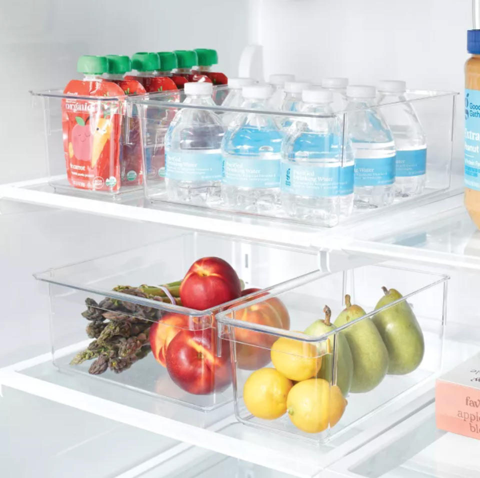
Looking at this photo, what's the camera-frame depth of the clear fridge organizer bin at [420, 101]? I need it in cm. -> 138 cm.
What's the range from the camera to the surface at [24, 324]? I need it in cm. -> 148 cm.
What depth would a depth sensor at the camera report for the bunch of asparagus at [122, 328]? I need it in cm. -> 139 cm.
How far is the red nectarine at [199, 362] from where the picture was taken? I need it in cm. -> 132 cm.
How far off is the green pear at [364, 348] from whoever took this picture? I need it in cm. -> 130 cm.
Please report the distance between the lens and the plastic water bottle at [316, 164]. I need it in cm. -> 119 cm.
